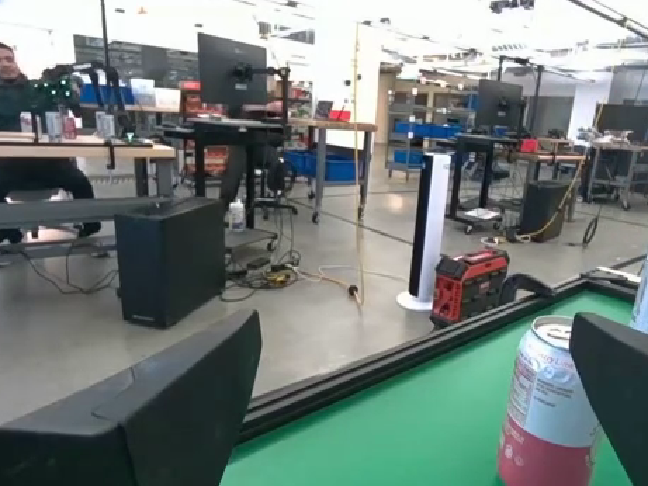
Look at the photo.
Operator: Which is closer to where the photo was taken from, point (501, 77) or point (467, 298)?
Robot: point (467, 298)
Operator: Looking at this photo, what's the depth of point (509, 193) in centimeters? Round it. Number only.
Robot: 433
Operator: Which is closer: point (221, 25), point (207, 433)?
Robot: point (207, 433)
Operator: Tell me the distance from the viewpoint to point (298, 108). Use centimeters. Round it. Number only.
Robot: 416
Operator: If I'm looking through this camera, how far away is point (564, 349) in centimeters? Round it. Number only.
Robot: 26
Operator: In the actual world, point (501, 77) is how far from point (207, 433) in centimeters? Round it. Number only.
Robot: 540
